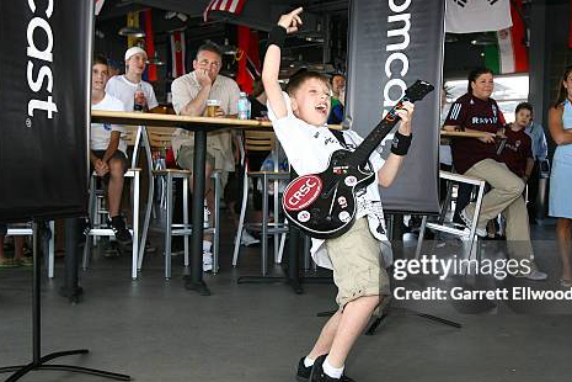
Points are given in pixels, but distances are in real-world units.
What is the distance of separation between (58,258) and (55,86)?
10.4 feet

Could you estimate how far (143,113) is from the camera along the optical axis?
3.54m

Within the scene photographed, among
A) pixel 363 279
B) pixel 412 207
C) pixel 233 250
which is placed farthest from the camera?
pixel 233 250

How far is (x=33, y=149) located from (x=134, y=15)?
10697mm

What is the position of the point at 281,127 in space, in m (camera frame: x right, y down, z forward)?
(-0.02, -0.21, 2.24)

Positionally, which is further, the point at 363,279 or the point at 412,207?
the point at 412,207

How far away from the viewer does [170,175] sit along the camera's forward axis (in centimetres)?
457

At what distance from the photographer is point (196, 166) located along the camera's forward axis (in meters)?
4.05

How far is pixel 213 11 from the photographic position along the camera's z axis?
949 centimetres

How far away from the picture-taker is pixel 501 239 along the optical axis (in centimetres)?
587

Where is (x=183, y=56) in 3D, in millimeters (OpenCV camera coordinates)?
(-2262, -2990, 14804)

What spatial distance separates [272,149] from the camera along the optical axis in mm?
5631

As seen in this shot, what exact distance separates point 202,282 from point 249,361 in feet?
4.73

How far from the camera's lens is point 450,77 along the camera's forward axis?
16086 millimetres

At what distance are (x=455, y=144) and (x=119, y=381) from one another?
3.02 metres

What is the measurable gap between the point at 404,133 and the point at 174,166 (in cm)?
411

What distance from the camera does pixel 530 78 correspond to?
11816 millimetres

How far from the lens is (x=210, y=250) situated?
17.0ft

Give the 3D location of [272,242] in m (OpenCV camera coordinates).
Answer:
(-0.13, 0.51, 6.61)

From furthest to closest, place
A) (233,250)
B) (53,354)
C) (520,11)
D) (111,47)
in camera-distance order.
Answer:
1. (111,47)
2. (520,11)
3. (233,250)
4. (53,354)

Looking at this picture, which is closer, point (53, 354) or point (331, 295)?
point (53, 354)

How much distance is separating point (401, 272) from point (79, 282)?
218 cm
